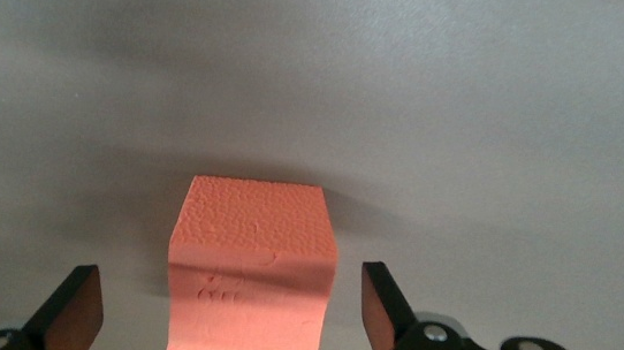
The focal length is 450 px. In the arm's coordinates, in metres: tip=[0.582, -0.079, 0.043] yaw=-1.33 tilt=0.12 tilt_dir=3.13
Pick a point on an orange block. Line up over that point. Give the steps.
Orange block: at (252, 294)
Where the gripper would land: (233, 283)
Gap right in the picture ≈ 0.007 m
Gap up in the picture ≈ 0.004 m
Picture right, in the arm's axes = (cos(yaw), sin(yaw)) = (cos(-1.33), sin(-1.33)) = (0.238, -0.971)
Picture up, in the arm's axes = (-sin(yaw), cos(yaw)) = (0.971, 0.238)
Move = gap right × picture right + gap up × picture up = 0.007 × (0.238, -0.971) + 0.004 × (0.971, 0.238) = (0.006, -0.006) m
New position = tip + move = (0.582, -0.079) + (0.006, -0.006) = (0.588, -0.085) m
Length of the move = √(0.006² + (-0.006)²) = 0.008 m
Lined up before moving (within 0.02 m)? 0.008 < 0.02, so yes
